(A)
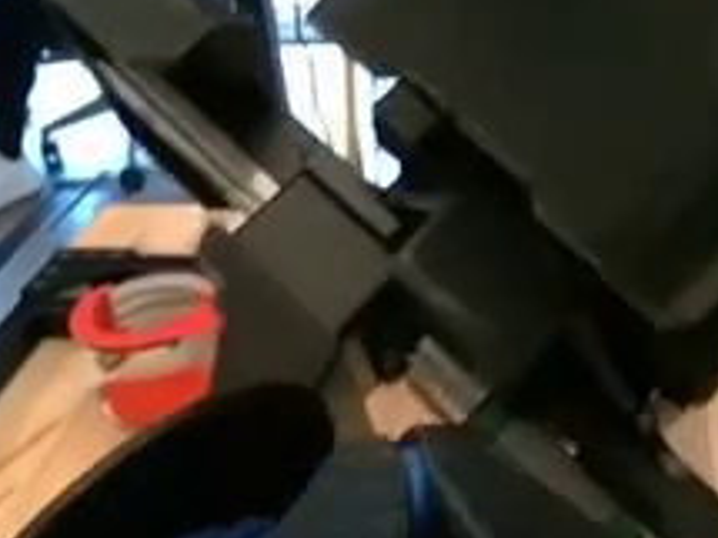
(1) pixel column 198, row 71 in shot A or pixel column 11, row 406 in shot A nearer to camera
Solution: pixel column 198, row 71 in shot A
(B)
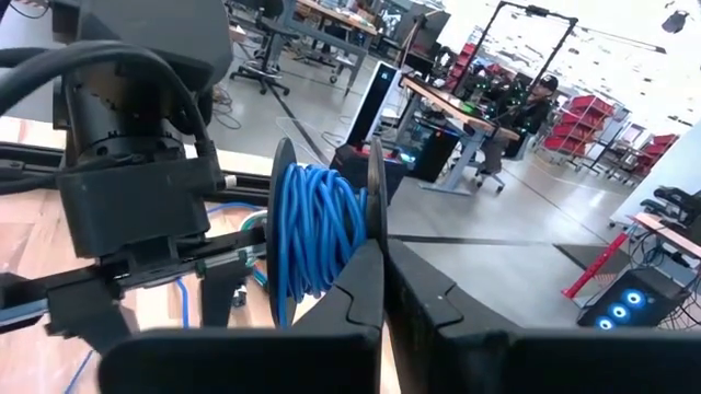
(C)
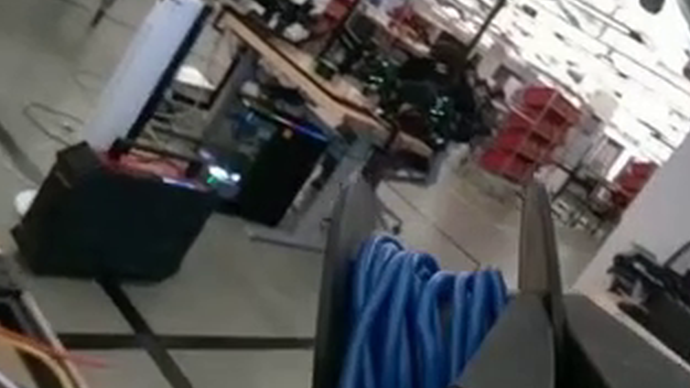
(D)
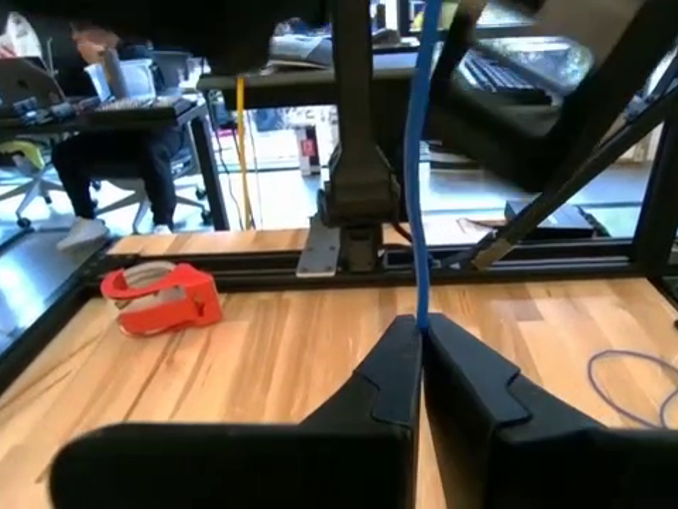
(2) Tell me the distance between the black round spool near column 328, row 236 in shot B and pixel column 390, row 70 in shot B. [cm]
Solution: ~228.8 centimetres
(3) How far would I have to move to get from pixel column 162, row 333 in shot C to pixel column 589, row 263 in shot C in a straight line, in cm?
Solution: ~338.8 centimetres
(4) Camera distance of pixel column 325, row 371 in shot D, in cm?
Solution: ~46.9 centimetres
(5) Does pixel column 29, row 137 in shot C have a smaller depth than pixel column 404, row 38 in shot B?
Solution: yes
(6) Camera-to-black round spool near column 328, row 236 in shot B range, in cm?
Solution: ~11.4 centimetres
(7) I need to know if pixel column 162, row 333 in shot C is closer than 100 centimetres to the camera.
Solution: no
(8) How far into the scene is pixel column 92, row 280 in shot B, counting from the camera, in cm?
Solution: ~16.8 centimetres
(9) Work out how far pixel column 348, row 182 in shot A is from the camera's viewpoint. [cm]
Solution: ~16.7 centimetres
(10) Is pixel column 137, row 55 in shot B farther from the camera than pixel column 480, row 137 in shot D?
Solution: yes
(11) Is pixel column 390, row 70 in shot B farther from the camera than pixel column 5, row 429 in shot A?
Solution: yes
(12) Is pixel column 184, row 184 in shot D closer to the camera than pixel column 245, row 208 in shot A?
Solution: no
